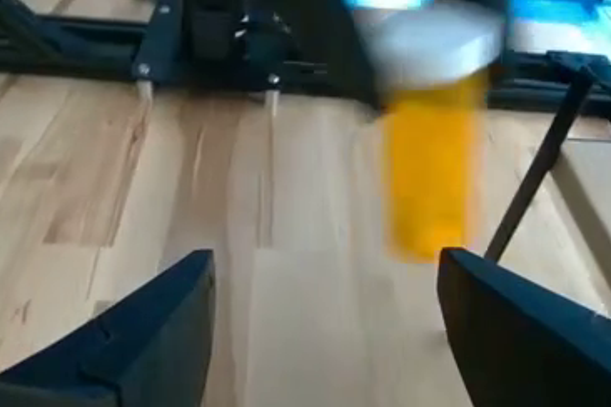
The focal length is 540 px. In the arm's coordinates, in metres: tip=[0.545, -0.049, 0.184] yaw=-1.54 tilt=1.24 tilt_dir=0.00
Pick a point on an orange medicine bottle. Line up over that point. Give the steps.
Orange medicine bottle: at (431, 162)
Spot straight below the gripper: below the image
Offset right in the image: about 0.023 m
Offset up in the image: about 0.028 m
Image right, in the arm's axes = (cos(yaw), sin(yaw)) = (cos(-1.54), sin(-1.54)) = (0.031, -1.000)
Image up, in the arm's axes = (-sin(yaw), cos(yaw)) = (1.000, 0.031)
Move = offset right * image right + offset up * image up = 0.023 * (0.031, -1.000) + 0.028 * (1.000, 0.031) = (0.029, -0.022) m
New position = tip + move = (0.545, -0.049) + (0.029, -0.022) = (0.574, -0.071) m
Distance to move = sqrt(0.029^2 + (-0.022)^2) = 0.036 m
Lined up before the move (within 0.02 m)? 0.036 >= 0.02, so no
